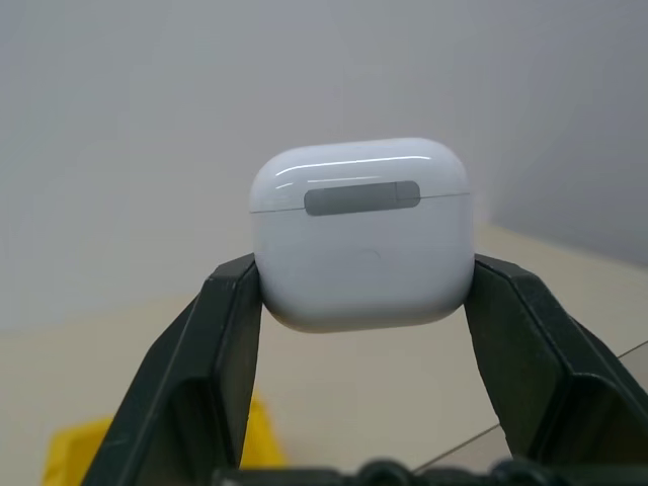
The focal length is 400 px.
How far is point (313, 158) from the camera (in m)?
0.09
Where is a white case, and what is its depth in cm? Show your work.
Position in the image: (362, 223)
Edges: (254, 244), (472, 226)
Span in pixels = √((472 - 254)² + (244 - 226)²) = 219 px
Real span ≈ 4.8 cm
Depth = focal length × real span / span in pixels = 400 × 4.8 / 219 = 8.8 cm
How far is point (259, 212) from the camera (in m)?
0.09
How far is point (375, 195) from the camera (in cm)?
8.5
